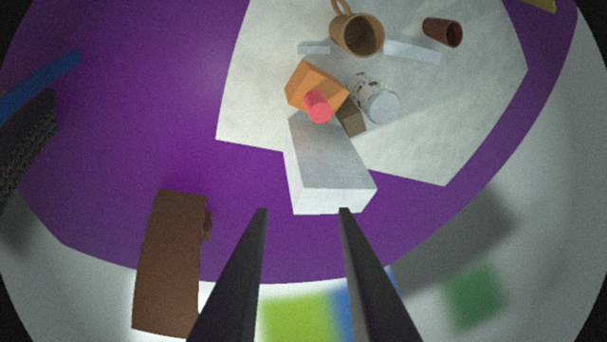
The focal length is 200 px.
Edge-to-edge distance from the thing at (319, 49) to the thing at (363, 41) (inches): 0.4
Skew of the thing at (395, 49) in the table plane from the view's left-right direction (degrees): 1
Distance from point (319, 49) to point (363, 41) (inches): 3.5
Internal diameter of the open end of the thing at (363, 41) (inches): 2.8
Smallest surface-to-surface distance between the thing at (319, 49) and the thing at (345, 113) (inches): 3.9
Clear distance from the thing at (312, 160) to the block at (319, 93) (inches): 1.7
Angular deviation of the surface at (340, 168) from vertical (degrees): 0
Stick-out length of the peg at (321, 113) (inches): 2.1
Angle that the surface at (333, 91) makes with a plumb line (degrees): 90
